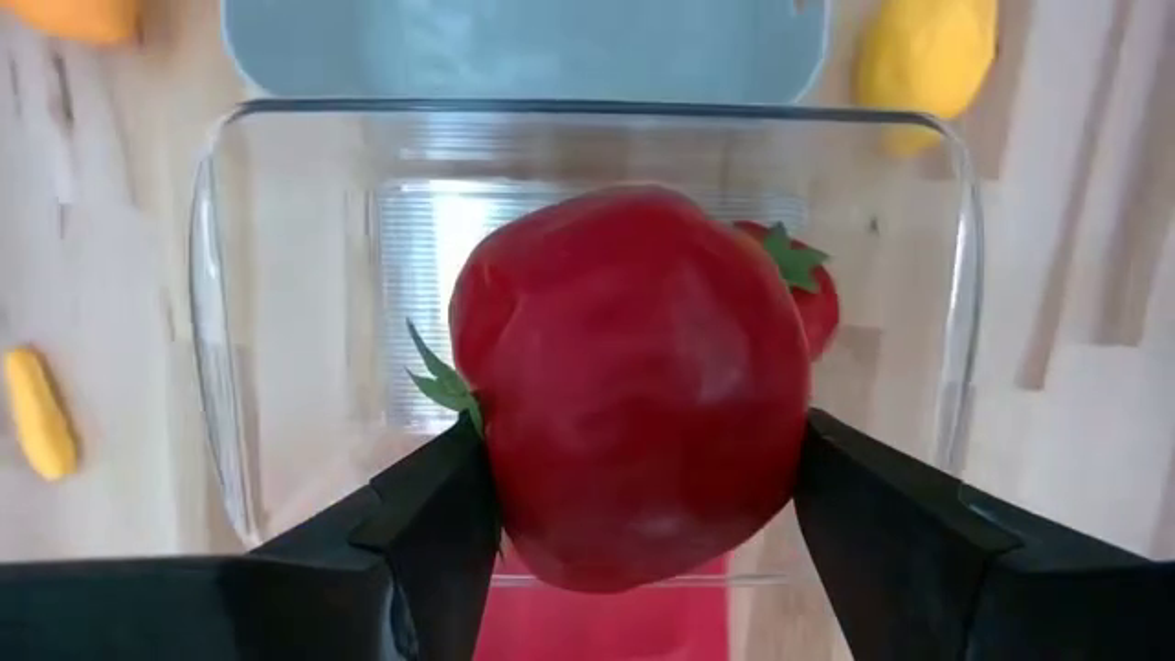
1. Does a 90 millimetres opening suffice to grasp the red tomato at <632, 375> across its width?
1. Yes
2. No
1
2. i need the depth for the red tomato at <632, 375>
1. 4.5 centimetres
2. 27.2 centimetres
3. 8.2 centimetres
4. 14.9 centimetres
3
